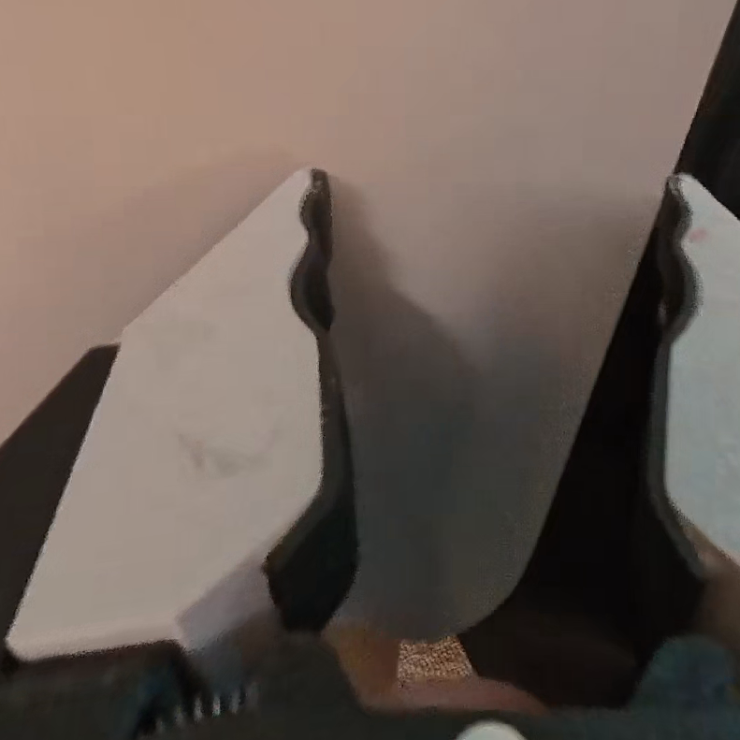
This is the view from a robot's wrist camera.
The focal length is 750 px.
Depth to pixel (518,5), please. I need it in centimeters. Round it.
Roughly 16 cm.
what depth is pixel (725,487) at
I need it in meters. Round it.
Maybe 0.07 m.
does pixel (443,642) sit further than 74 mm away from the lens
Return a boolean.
True
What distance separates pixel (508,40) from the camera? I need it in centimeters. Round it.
Somewhere near 16 cm.
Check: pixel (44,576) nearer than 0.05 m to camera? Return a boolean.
False
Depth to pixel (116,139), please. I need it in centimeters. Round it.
The depth is 14 cm.
